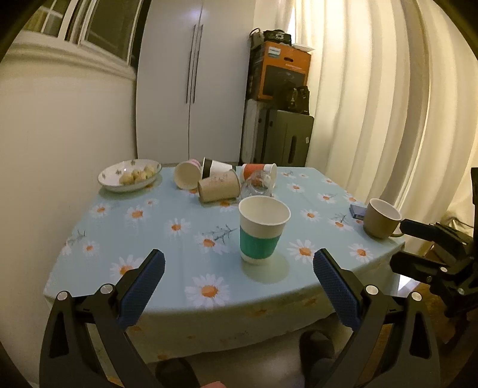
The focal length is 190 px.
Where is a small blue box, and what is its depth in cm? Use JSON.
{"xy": [357, 211], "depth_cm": 43.4}
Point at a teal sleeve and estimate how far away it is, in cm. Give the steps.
Pixel: (260, 246)
Endpoints: (239, 241), (274, 248)
Span in pixels = sqrt((274 - 239)**2 + (248 - 241)**2) = 36 px
Real span ~ 5.2 cm
Depth = focal length * real span / span in pixels = 190 * 5.2 / 36 = 27.4 cm
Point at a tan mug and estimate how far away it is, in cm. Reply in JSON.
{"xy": [381, 218], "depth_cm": 32.2}
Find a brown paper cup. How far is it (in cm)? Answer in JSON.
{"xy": [218, 185], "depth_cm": 40.5}
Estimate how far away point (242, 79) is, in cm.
141.9
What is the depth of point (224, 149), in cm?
172.2
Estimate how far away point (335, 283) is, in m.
0.079
